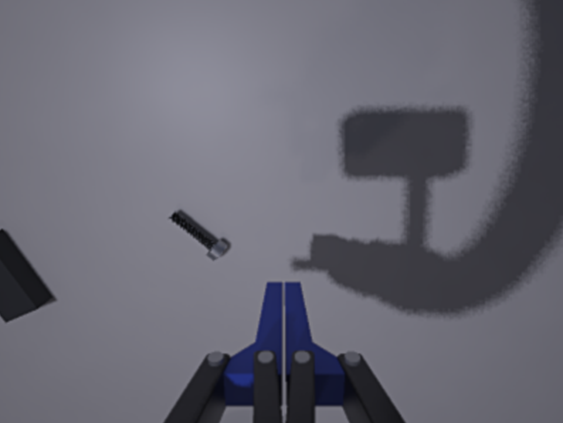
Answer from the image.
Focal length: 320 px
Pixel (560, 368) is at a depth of 271 mm.
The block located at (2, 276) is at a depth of 232 mm.
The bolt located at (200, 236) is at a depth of 228 mm.
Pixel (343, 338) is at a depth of 265 mm.
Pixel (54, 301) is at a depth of 258 mm.
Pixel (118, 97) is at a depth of 209 mm.
